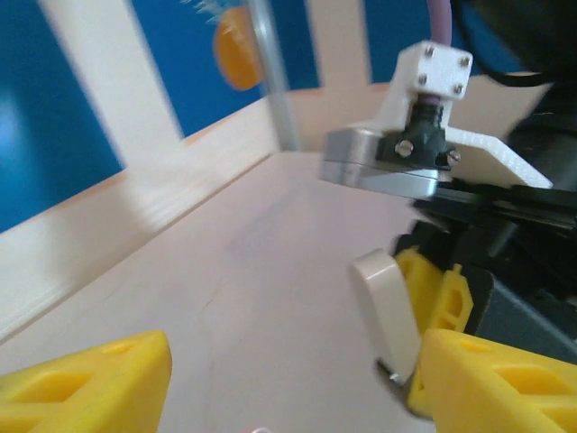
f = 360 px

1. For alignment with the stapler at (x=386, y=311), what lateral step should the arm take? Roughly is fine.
Close to 4 centimetres right.
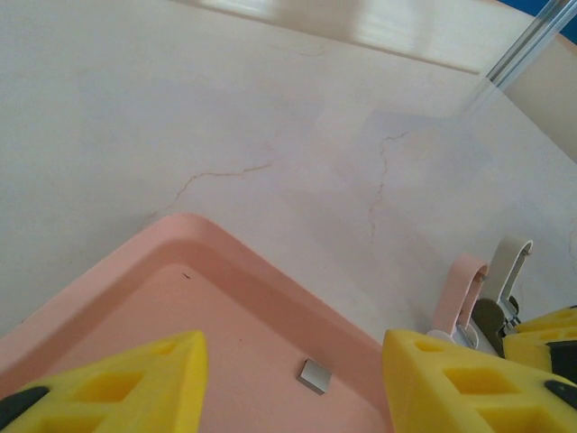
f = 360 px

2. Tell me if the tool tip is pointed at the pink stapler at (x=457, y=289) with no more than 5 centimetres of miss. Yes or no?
No
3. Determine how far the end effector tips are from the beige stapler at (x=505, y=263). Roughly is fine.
It's 23 centimetres.
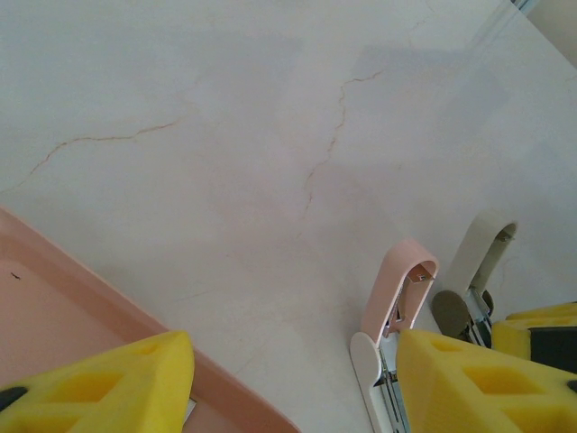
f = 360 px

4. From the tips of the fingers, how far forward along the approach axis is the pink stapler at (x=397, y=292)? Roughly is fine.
About 6 centimetres along the axis.
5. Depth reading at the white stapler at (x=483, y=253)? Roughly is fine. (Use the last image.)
The depth is 20 centimetres.
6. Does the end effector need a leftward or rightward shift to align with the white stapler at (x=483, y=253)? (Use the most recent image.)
Right, I think.
